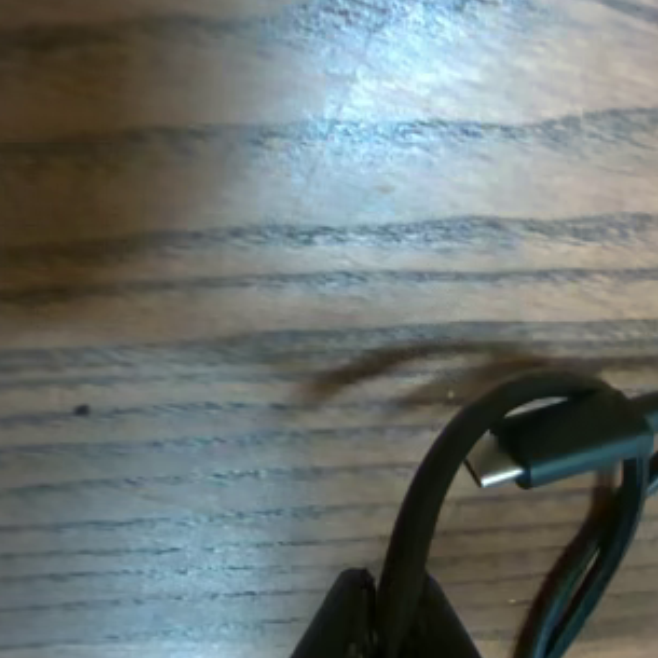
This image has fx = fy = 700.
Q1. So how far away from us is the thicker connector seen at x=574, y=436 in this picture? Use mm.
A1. 108

